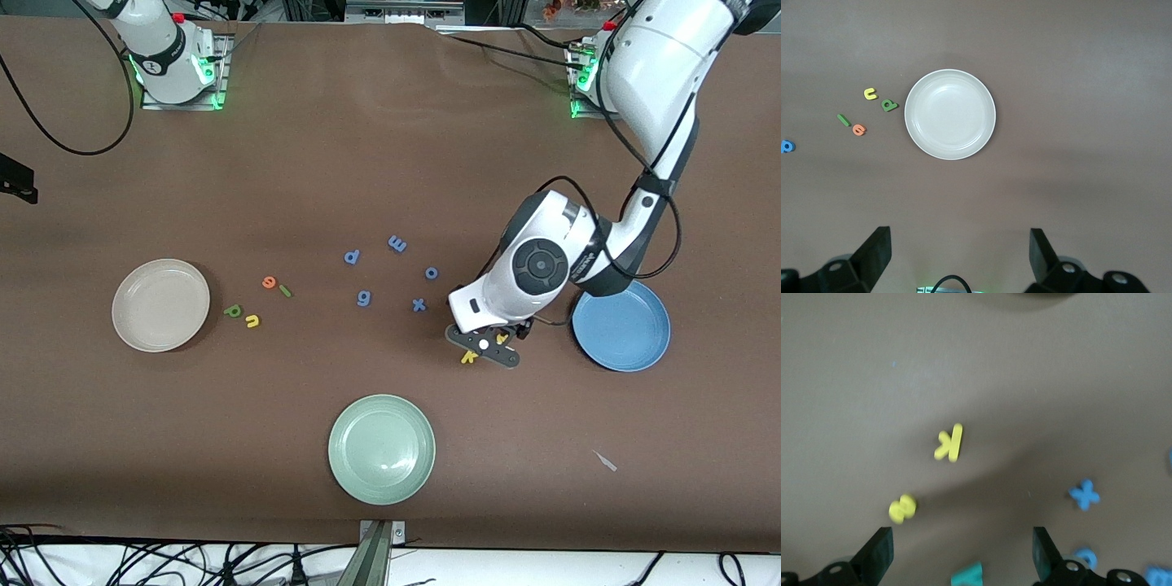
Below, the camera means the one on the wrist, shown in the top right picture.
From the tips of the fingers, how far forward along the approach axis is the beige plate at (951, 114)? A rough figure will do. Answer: It's 38 cm.
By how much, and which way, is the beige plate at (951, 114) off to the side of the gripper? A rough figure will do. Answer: 5 cm to the left or so.
